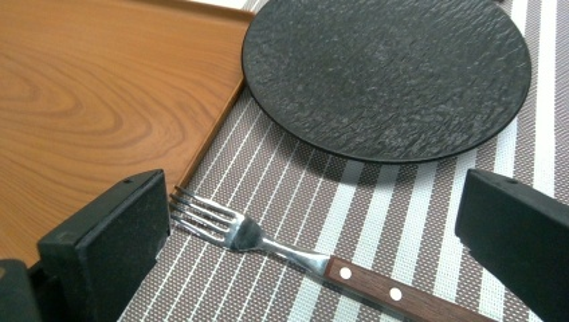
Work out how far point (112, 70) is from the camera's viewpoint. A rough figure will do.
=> 26 cm
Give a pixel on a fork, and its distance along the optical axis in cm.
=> (289, 255), 17 cm
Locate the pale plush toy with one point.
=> I don't see the pale plush toy anywhere in the frame.
